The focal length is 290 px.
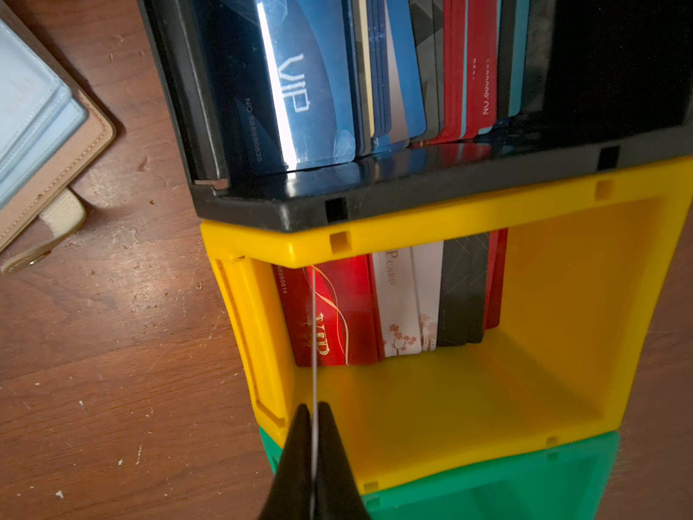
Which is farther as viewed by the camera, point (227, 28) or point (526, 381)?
point (526, 381)

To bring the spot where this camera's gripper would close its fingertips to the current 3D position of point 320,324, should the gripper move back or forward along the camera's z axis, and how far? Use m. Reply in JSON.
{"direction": "forward", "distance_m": 0.083}

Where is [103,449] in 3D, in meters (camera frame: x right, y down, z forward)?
(-0.177, 0.129, 0.196)

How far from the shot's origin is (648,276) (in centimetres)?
12.7

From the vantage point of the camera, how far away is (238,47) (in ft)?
0.399

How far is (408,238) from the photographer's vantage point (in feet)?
0.321

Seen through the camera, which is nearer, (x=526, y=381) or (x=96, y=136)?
(x=96, y=136)

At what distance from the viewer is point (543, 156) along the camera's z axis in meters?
0.099

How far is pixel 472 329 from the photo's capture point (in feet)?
0.652

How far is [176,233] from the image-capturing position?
15.5cm

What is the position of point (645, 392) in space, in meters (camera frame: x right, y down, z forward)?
(0.254, 0.107, 0.288)

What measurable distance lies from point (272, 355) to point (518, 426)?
0.404 feet

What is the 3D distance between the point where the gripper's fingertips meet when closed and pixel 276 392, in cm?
6.3

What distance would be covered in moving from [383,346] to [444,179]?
0.120m

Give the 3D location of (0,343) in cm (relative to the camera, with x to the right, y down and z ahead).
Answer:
(-21.1, 4.8, 15.5)

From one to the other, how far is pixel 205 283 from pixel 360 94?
12.9 cm

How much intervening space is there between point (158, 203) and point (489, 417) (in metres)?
0.202

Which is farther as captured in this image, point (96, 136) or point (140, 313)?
point (140, 313)

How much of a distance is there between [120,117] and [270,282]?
10.7 centimetres

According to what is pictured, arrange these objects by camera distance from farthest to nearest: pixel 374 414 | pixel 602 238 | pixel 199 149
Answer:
pixel 374 414, pixel 602 238, pixel 199 149

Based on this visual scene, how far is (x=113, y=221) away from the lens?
0.478 ft

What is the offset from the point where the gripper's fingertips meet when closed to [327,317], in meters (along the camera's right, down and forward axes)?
(0.000, -0.016, 0.081)

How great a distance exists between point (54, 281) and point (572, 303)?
0.909ft

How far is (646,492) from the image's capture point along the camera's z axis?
0.349 metres

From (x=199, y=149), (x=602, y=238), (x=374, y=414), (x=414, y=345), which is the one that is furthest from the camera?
(x=414, y=345)

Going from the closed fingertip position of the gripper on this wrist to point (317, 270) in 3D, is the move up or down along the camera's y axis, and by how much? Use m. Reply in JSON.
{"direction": "up", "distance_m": 0.043}

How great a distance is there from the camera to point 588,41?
0.433 ft
